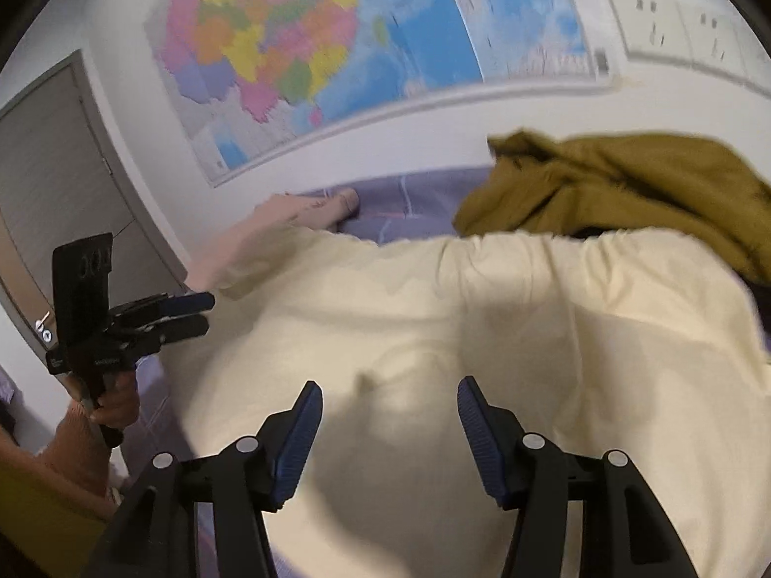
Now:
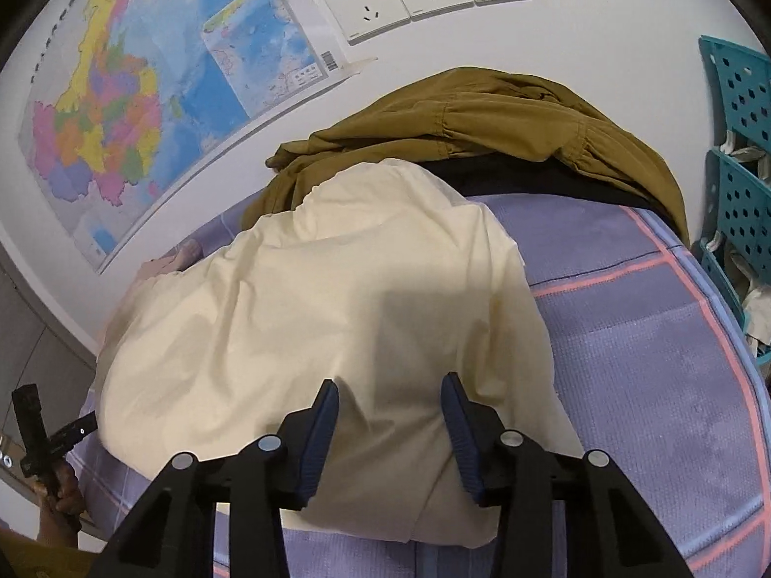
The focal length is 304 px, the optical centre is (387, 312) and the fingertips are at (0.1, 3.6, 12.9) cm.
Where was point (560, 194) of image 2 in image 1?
out of view
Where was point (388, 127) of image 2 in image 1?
[702, 202]
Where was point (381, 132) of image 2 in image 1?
[687, 200]
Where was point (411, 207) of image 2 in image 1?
[734, 343]
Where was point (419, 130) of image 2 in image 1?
[733, 231]
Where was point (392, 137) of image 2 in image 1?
[696, 213]
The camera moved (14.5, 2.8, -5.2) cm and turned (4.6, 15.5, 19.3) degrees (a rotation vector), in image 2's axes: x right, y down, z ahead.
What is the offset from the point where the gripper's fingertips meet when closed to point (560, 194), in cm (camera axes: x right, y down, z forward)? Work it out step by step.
In image 1: out of view, so can't triangulate
Depth ≈ 18.1 cm
Right of the camera ≈ 12.5 cm
Down from the camera ≈ -8.5 cm
From the fingertips = (right, down, depth) - fingertips = (12.5, -8.5, 18.1) - (0.1, 3.6, 12.9) = (12.4, -12.1, 5.2) cm
Between the fingers? no
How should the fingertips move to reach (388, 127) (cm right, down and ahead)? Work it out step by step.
In image 1: (702, 202)
Lens distortion: too large to triangulate
Depth ≈ 21.8 cm
Right of the camera ≈ 0.1 cm
Down from the camera ≈ -15.4 cm
From the fingertips = (right, down, depth) - fingertips = (0.1, -15.4, 21.8) - (0.1, 3.6, 12.9) = (0.0, -19.0, 8.9) cm
Between the fingers? no
